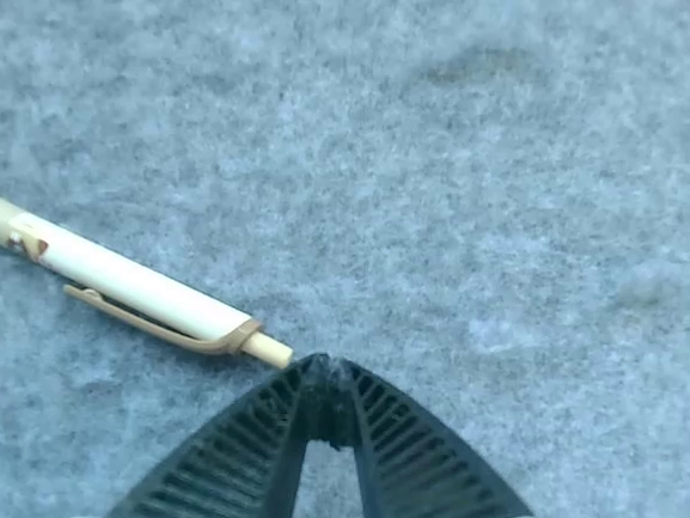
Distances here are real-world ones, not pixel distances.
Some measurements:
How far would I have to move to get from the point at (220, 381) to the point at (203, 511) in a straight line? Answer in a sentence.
They're about 5.5 centimeters apart.

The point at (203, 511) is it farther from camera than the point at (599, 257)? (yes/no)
no

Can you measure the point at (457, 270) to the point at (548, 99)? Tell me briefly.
~5.4 centimeters

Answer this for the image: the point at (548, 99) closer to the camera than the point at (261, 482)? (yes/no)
no

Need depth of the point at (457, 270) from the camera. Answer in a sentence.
It's 13.9 centimeters away.

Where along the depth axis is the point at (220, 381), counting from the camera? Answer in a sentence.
The camera is 13.7 centimeters from the point at (220, 381).

